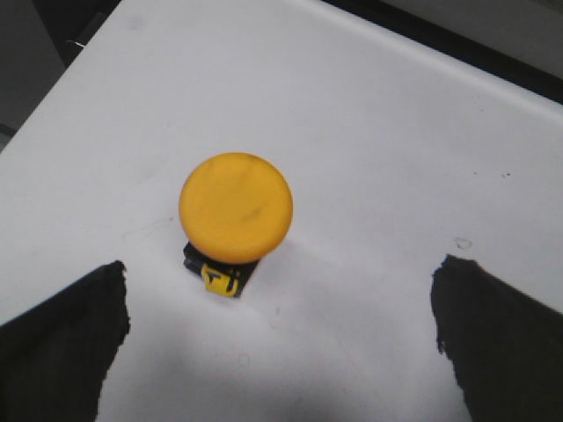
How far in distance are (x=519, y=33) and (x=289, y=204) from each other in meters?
0.199

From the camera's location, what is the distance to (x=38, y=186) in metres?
0.211

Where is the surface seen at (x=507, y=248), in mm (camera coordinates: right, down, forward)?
(120, 30, 232)

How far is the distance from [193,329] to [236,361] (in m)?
0.024

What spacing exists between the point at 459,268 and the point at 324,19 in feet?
0.723

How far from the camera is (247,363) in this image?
0.634 feet

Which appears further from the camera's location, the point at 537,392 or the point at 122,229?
the point at 122,229

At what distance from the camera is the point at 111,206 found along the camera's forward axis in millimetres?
212

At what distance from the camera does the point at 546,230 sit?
239mm

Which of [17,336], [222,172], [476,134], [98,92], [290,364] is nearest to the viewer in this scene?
[17,336]

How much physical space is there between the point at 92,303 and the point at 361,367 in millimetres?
148

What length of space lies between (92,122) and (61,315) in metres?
0.174

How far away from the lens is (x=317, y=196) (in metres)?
0.228

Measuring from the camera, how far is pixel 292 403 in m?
0.190

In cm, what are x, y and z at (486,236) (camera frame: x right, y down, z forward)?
(11.0, 2.4, 23.3)

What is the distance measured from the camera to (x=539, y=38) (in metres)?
0.251

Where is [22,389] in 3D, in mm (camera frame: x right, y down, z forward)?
(-38, 29, 63)

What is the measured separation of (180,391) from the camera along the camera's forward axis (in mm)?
185

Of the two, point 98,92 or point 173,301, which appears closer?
point 173,301

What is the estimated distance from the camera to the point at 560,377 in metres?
0.066

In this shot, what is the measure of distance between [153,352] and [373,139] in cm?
15.8

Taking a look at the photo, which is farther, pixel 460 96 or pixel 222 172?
pixel 460 96

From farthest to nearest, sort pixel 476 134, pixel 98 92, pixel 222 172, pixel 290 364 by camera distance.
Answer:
pixel 476 134
pixel 98 92
pixel 290 364
pixel 222 172
